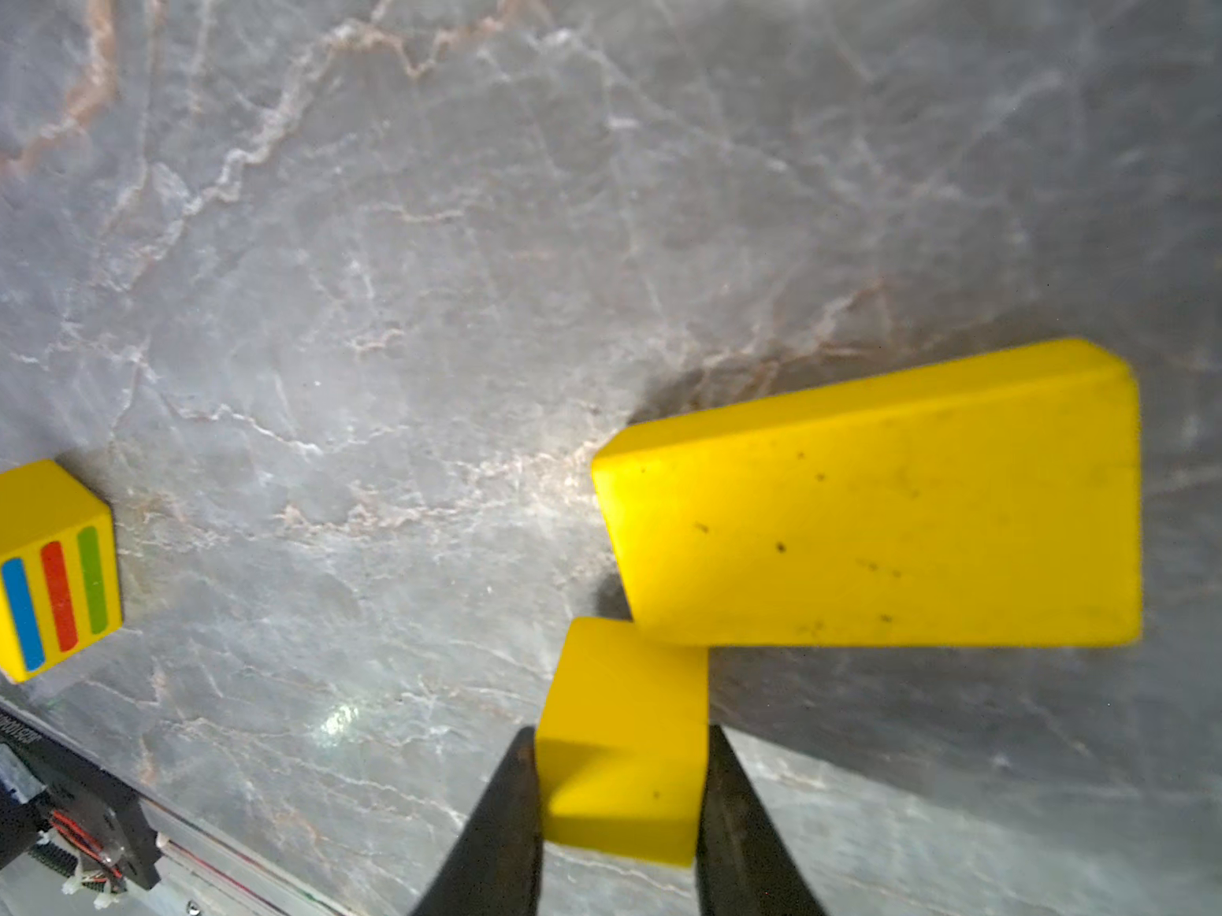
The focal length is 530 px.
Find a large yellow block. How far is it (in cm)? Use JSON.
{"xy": [875, 506], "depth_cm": 6.3}
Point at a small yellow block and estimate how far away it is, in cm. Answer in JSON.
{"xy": [625, 680], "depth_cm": 8.7}
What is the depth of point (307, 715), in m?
0.164
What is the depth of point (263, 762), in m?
0.190
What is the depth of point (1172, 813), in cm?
7.7
